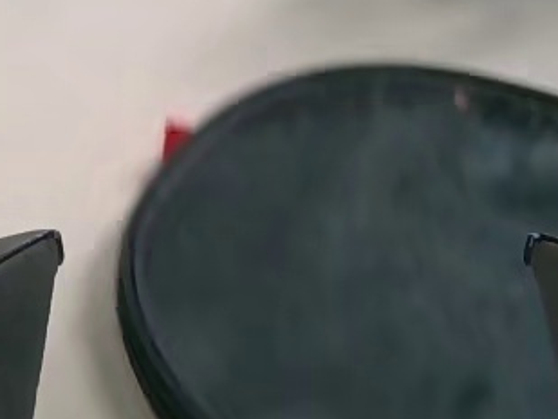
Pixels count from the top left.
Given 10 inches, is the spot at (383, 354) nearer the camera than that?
yes
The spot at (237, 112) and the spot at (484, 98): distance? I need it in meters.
0.100 meters
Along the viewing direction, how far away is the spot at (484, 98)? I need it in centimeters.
29.2 centimeters
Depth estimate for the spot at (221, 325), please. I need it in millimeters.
221 millimeters
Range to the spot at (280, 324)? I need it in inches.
8.8 inches
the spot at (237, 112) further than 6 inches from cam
yes
